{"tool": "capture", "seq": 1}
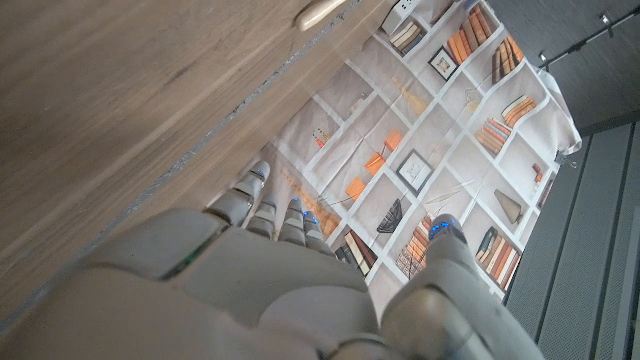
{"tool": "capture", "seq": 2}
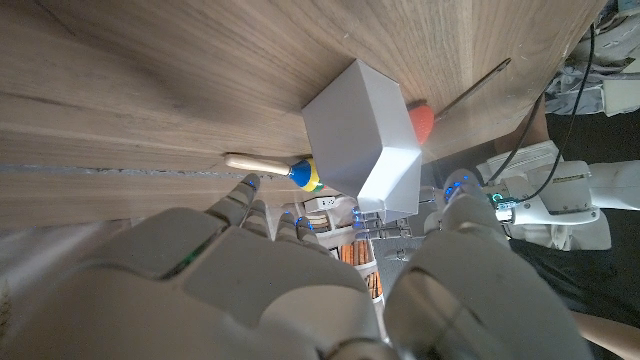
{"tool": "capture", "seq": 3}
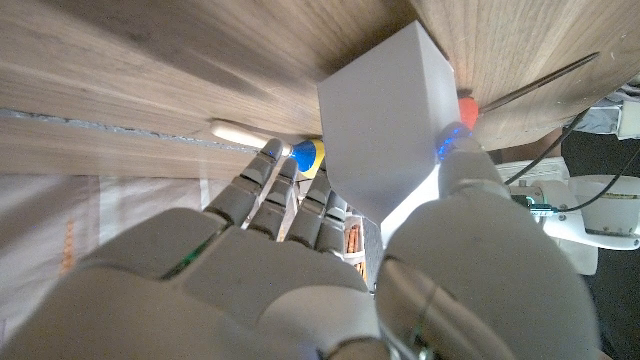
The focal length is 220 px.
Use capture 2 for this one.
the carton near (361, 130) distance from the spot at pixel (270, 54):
9 cm
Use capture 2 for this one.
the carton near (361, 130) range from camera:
19 cm
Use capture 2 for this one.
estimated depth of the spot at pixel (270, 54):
16 cm
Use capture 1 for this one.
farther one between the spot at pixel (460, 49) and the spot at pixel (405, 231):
the spot at pixel (460, 49)
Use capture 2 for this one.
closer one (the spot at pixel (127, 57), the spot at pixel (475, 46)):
the spot at pixel (127, 57)
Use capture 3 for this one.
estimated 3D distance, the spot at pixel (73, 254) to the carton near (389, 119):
51 cm
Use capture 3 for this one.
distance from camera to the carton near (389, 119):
12 cm
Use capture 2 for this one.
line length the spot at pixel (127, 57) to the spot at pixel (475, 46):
28 cm
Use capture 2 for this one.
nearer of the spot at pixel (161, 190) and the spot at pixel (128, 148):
the spot at pixel (128, 148)
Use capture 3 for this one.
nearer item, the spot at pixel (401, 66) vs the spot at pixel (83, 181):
the spot at pixel (401, 66)
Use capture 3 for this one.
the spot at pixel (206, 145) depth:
30 cm
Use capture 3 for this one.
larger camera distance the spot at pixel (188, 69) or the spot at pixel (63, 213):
the spot at pixel (63, 213)
